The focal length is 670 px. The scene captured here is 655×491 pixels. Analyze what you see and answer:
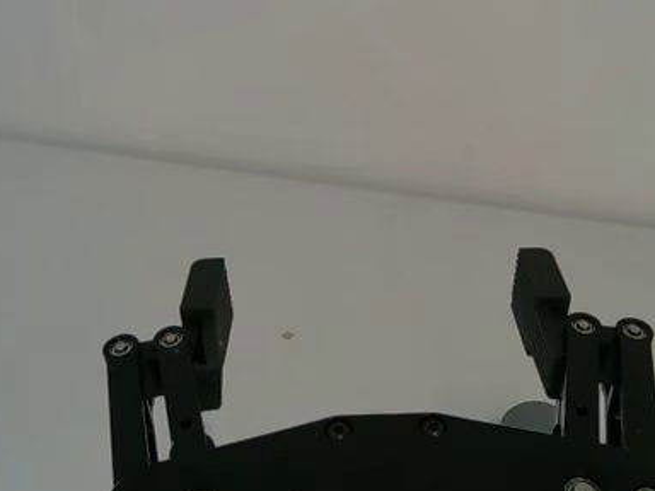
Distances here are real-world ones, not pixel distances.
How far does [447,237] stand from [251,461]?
0.31m

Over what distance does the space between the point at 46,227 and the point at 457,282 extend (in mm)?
268

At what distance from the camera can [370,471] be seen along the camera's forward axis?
0.367 feet

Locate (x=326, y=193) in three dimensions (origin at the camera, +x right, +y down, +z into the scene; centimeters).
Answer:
(0.0, -3.6, 45.8)

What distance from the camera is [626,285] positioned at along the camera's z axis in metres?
0.37

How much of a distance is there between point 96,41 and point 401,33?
0.741 ft

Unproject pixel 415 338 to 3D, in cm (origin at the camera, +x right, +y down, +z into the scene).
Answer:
(4.5, 4.7, 34.6)

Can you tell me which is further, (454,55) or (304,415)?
(454,55)

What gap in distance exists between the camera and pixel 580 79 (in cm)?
36.9

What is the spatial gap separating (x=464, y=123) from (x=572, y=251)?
0.330 feet

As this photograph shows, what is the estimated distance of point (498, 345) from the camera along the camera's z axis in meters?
0.34

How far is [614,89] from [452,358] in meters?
0.18

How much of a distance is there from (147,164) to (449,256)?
243 mm

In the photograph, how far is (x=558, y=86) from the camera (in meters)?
0.38

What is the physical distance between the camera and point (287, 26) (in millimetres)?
412

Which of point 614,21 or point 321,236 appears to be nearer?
point 614,21

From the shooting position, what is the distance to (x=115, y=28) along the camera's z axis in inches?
18.08

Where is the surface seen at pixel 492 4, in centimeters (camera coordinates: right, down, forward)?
(9.2, -13.4, 36.1)

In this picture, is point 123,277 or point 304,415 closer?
point 304,415

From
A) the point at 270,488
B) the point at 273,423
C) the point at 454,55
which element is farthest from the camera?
the point at 454,55

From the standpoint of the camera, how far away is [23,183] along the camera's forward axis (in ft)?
1.60

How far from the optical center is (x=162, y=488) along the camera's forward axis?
0.370 feet

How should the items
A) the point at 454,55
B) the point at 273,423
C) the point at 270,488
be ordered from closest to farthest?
the point at 270,488 → the point at 273,423 → the point at 454,55
